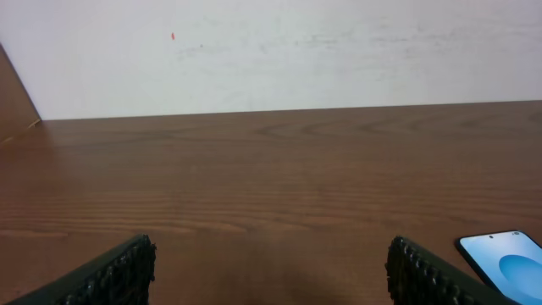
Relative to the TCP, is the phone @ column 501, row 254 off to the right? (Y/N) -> Y
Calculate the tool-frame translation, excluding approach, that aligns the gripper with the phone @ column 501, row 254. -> Right: 22.6cm, down: 13.6cm
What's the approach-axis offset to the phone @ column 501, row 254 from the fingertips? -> About 12.7cm
